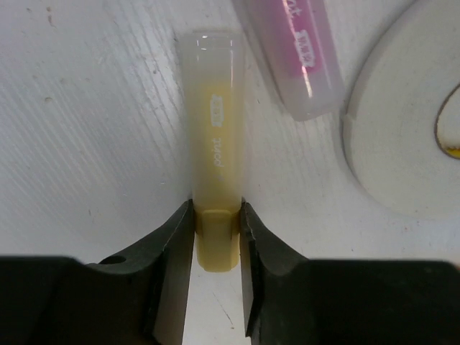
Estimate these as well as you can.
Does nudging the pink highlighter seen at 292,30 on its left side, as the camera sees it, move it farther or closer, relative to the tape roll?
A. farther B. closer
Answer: B
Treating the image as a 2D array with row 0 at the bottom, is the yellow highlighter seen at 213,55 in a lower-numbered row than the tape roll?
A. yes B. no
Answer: B
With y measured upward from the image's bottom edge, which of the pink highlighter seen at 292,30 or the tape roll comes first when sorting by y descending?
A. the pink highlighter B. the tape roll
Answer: A
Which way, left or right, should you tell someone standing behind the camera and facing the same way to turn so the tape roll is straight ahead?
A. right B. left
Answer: A
